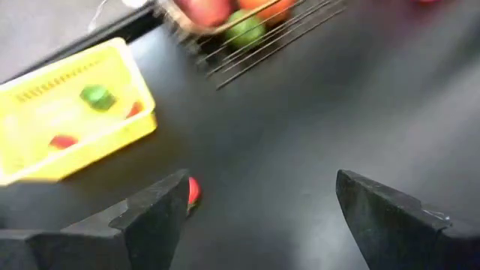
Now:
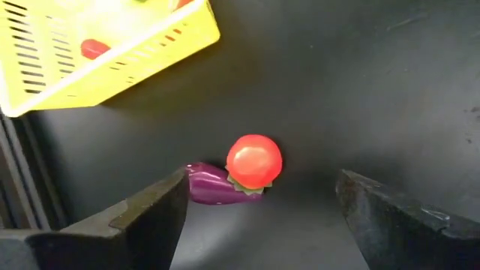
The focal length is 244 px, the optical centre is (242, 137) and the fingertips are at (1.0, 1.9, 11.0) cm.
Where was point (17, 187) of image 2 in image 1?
out of view
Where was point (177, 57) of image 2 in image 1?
[123, 143]
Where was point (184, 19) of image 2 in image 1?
[136, 122]
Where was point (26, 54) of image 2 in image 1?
[12, 144]
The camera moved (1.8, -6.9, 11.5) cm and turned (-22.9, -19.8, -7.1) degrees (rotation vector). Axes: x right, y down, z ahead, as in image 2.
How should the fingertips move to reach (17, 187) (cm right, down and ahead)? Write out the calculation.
Same point in image 1: out of view, so can't triangulate
Estimated depth ≈ 21.5 cm
Right of the camera ≈ -20.1 cm
Down from the camera ≈ 4.5 cm
From the fingertips = (right, down, depth) - fingertips = (-20.1, 4.5, 21.5) - (1.0, 1.9, 11.0) = (-21.1, 2.6, 10.5) cm
Would closing now pinch that exact spot? no
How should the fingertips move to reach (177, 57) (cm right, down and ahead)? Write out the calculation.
Same point in image 1: (123, 143)
Lens distortion: small
With the camera's turn undone = (123, 143) rotated by (22.9, 19.8, 7.1) degrees = (217, 35)
Parallax in x = 217 - 177 = 40 px
Pixels from centre = 217 - 242 = -25 px
Depth = (focal length * move right - pixels from centre * move ahead) / parallax = (244 * 1.8 - (-25) * 11.5) / 40 = (439.2 - (-287.5)) / 40 = 726.7 / 40 = 18.2 cm
Right of the camera = (x - centre x) * depth / focal length = (177 - 242) * 18.2 / 244 = -4.8 cm
Down from the camera = (y - centre y) * depth / focal length = (57 - 137) * 18.2 / 244 = -6.0 cm
From the fingertips = (right, down, depth) - fingertips = (-4.8, -6.0, 18.2) - (1.0, 1.9, 11.0) = (-5.8, -7.9, 7.2) cm
Would closing now pinch that exact spot? no
